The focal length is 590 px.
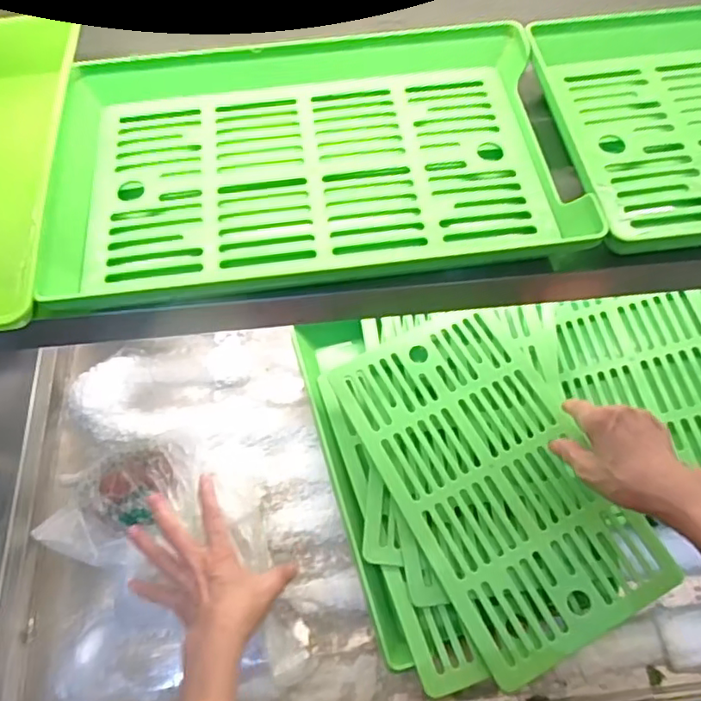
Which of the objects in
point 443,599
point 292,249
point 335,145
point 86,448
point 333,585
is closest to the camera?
point 292,249

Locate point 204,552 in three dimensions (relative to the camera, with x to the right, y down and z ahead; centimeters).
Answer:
(-12.7, 17.5, 51.3)

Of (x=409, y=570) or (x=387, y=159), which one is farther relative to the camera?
(x=409, y=570)

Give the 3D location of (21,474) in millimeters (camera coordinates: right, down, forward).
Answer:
(-332, 125, 595)

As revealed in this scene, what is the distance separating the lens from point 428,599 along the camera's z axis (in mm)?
506

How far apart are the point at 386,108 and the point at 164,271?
210 millimetres

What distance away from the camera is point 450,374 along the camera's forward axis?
1.913ft

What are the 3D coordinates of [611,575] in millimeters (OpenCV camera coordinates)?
(222, 192, 505)

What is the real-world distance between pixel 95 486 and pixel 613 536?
50.0cm

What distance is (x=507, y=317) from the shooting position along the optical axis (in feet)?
2.03

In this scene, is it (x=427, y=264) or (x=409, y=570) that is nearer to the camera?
(x=427, y=264)

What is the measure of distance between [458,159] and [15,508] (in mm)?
527

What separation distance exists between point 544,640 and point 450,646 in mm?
76

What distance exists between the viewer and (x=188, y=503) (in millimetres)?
582

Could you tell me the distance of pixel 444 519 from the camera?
0.52m

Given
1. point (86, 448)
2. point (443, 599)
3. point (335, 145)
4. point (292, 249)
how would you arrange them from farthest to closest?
point (86, 448), point (443, 599), point (335, 145), point (292, 249)

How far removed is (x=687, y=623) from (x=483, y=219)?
45.8 cm

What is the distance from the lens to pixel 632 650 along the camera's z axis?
565 mm

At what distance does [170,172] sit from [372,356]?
0.26 m

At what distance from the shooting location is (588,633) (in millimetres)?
482

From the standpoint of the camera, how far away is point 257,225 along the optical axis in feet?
1.31

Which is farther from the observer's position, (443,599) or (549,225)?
(443,599)

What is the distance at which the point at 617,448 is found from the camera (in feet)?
1.43
